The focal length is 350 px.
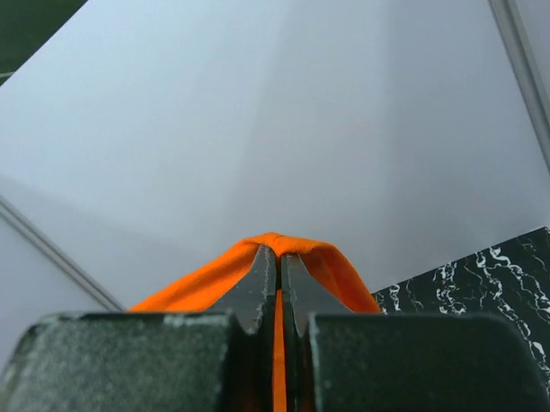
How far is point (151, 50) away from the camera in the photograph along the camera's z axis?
68.8 centimetres

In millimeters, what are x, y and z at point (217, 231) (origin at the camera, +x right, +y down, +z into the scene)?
(-147, 64, 903)

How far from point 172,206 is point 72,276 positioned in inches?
16.25

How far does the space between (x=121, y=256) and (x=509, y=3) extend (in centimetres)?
103.1

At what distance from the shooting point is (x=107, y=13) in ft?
2.162

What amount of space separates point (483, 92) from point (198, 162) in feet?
1.986

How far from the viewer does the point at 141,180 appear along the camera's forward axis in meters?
0.848

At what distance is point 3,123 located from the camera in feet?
2.636

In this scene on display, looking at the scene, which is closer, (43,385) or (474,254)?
(43,385)

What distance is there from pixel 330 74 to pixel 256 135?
0.640ft

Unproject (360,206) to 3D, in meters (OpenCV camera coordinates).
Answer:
(0.201, 0.002, 0.822)

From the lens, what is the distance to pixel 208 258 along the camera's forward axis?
37.55 inches

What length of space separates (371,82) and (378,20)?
0.354 feet

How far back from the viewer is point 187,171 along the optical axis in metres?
0.821

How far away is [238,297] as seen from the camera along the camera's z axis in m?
0.089

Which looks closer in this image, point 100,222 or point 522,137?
point 522,137

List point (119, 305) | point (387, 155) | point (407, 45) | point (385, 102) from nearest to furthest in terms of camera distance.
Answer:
point (407, 45) → point (385, 102) → point (387, 155) → point (119, 305)

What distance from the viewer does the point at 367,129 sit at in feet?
2.385

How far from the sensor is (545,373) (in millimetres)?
566

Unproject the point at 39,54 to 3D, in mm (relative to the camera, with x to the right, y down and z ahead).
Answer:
(-474, -305, 711)

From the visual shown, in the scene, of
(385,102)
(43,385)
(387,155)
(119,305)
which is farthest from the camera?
(119,305)

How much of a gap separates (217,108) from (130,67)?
0.186 meters

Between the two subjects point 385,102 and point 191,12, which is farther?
point 385,102
